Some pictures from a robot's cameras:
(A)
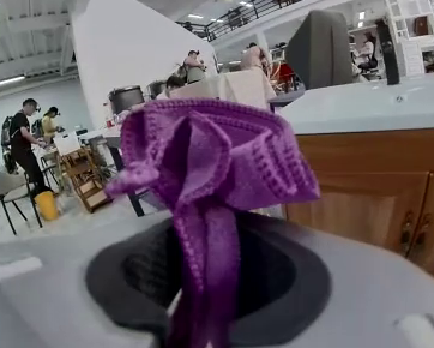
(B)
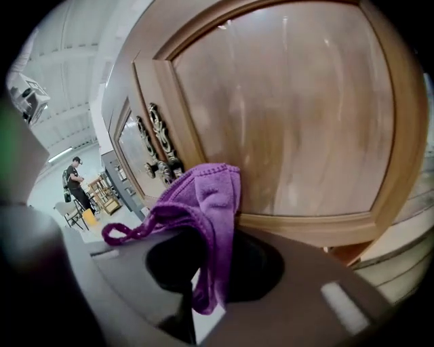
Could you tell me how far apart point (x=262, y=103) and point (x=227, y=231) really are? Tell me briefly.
distance from point (x=262, y=103) to point (x=227, y=231) is roughly 9.7 centimetres
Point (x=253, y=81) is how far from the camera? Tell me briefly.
Point (x=253, y=81) has a depth from the camera of 5.3 centimetres.
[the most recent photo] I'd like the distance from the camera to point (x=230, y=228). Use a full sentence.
Relative to the camera, point (x=230, y=228) sits at a depth of 7.5 centimetres.
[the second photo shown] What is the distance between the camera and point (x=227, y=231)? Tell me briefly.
The camera sees point (x=227, y=231) at a depth of 7.4 centimetres.
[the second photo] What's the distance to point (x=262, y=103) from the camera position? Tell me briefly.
The distance between the lens and point (x=262, y=103) is 5.8 centimetres.
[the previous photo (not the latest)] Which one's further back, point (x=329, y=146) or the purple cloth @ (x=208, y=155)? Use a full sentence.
For point (x=329, y=146) versus the purple cloth @ (x=208, y=155), the deeper object is point (x=329, y=146).
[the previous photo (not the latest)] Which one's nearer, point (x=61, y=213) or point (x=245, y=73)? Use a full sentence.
When point (x=61, y=213) and point (x=245, y=73) are compared by distance to the camera, the closer is point (x=245, y=73).
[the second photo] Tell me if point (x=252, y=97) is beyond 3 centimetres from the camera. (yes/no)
Yes.
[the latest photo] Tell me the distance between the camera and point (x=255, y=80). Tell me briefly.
The distance from the camera to point (x=255, y=80) is 5.3 centimetres.
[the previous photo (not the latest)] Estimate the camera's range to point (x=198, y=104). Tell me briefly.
The camera sees point (x=198, y=104) at a depth of 8.8 centimetres.
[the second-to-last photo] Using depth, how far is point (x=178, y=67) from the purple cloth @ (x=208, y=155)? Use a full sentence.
As the crow flies, point (x=178, y=67) to the purple cloth @ (x=208, y=155) is 477.2 centimetres.
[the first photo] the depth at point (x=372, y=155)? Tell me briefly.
Point (x=372, y=155) sits 26.2 centimetres from the camera.
